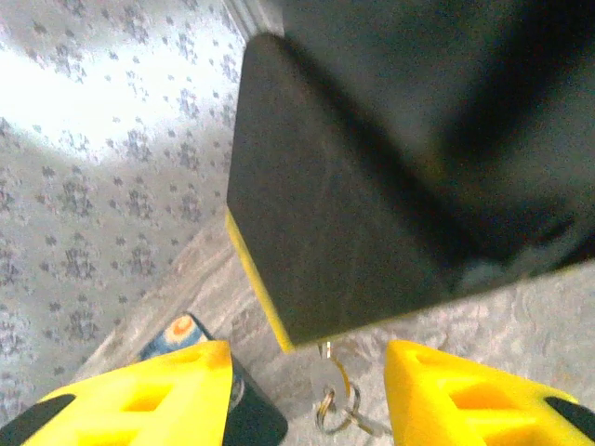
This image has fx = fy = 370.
depth order the spot at pixel (x=513, y=324) vs the spot at pixel (x=191, y=354) - farther = The spot at pixel (x=513, y=324)
depth order the spot at pixel (x=503, y=212) vs the spot at pixel (x=82, y=61) - farther = The spot at pixel (x=82, y=61)
depth order the spot at pixel (x=359, y=217) vs the spot at pixel (x=376, y=378) - farther = The spot at pixel (x=376, y=378)
measured depth of the spot at pixel (x=219, y=321) = 43.1 cm
direct distance the spot at pixel (x=82, y=61)–the spot at pixel (x=376, y=378) = 51.8 cm
point-to-point distance the spot at pixel (x=191, y=354)–the spot at pixel (x=513, y=324) = 28.1 cm
point-to-point distance the spot at pixel (x=359, y=217)–the spot at pixel (x=219, y=321) = 41.4 cm
